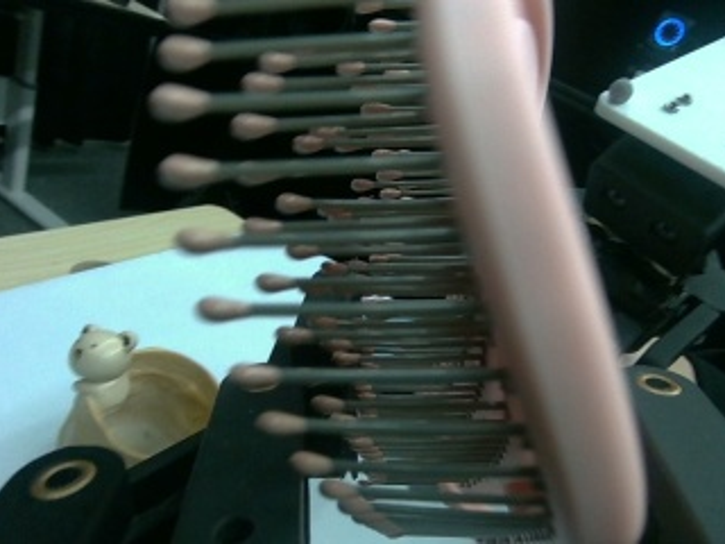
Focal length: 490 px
Operator: Find the distance between pixel x=587, y=316 and the camera. Tell me briefly.
Robot: The range from the camera to pixel x=587, y=316 is 4.5 centimeters.
Operator: What's the camera depth reading for pixel x=23, y=87? Tell me briefly.
Robot: The camera sees pixel x=23, y=87 at a depth of 153.5 centimeters.
Operator: I need the actual distance from pixel x=23, y=87 to pixel x=587, y=316, not the on-screen one. Tell me briefly.
Robot: A straight line from pixel x=23, y=87 to pixel x=587, y=316 would be 190.9 centimeters long.
